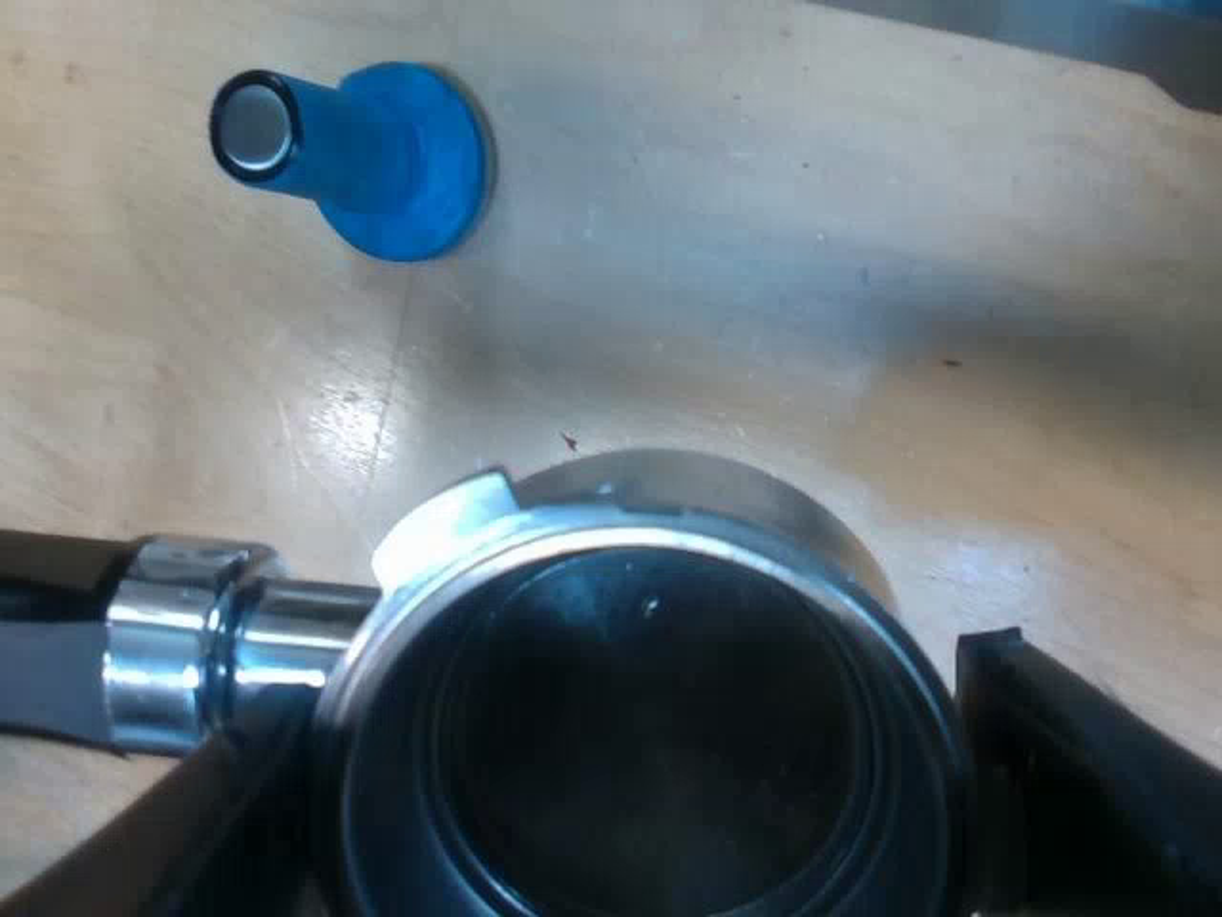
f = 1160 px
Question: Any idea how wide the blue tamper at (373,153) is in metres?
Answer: 0.044

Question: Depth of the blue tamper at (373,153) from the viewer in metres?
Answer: 0.277

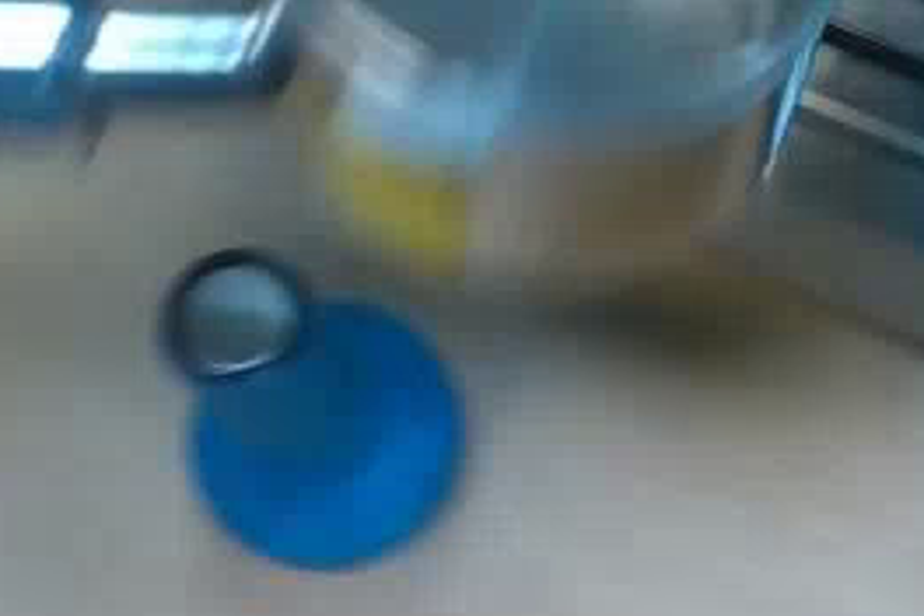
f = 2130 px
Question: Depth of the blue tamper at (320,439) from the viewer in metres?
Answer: 0.361

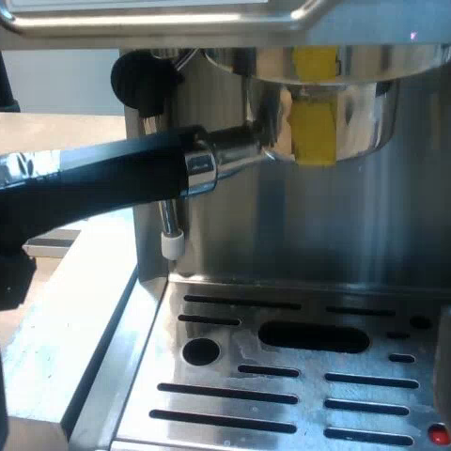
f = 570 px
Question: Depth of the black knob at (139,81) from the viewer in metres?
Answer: 0.264

